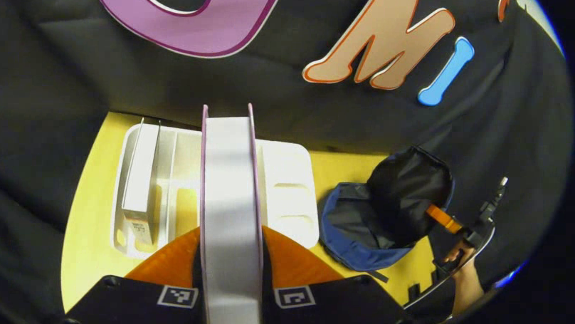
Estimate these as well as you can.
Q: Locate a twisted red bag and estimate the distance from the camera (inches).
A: I can't spot any twisted red bag.
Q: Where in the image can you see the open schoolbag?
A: x=378, y=218
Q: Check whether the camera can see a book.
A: yep
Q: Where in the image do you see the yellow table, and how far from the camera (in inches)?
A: x=82, y=233, 10.8 in
